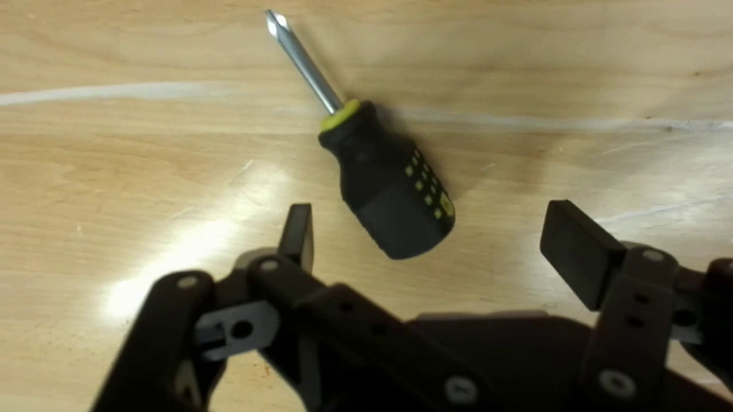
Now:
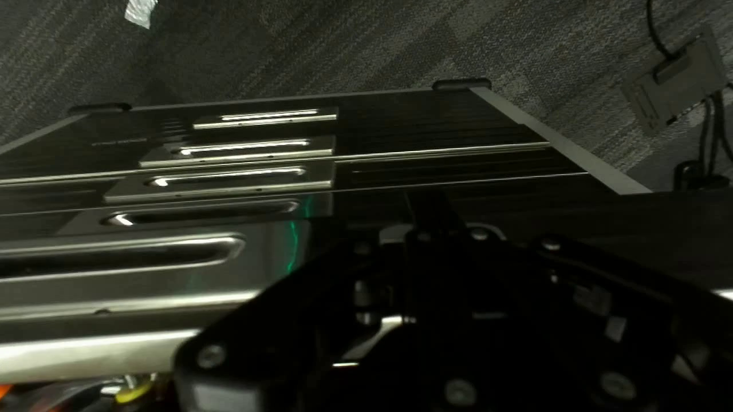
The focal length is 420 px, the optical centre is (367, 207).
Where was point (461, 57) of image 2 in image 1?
out of view
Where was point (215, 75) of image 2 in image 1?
out of view
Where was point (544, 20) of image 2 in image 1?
out of view
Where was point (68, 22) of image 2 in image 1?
out of view
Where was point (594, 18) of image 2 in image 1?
out of view
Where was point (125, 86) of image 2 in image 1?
out of view
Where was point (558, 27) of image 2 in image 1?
out of view
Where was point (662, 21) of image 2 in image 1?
out of view
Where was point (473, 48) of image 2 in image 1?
out of view
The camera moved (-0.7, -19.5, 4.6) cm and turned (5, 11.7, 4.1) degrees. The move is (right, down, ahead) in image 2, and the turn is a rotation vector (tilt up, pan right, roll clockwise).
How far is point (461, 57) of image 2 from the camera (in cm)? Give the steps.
In image 1: out of view, so can't triangulate
Depth: about 91.3 cm
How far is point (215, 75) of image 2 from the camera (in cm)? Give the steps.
In image 1: out of view, so can't triangulate
Depth: about 93.3 cm
